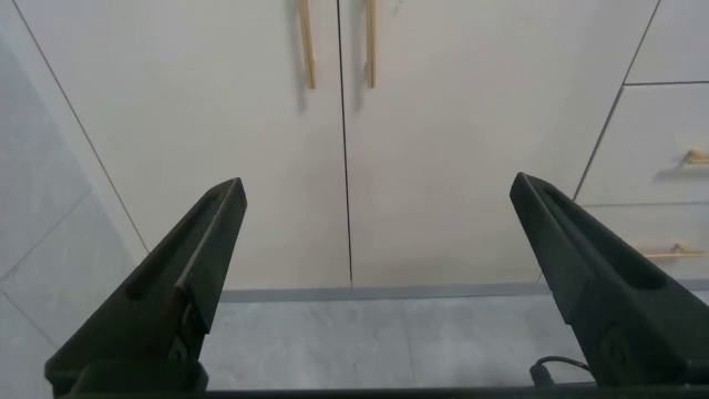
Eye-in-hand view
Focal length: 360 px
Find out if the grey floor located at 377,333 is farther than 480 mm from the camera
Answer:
yes
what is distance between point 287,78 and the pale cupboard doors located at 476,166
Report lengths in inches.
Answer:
The distance is about 13.5 in.
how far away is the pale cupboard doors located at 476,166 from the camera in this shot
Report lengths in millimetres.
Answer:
Somewhere near 610 mm.
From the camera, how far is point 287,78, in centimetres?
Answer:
Approximately 51.0 cm.
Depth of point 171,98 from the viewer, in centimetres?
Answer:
Roughly 52.3 cm from the viewpoint.
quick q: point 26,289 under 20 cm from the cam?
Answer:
no
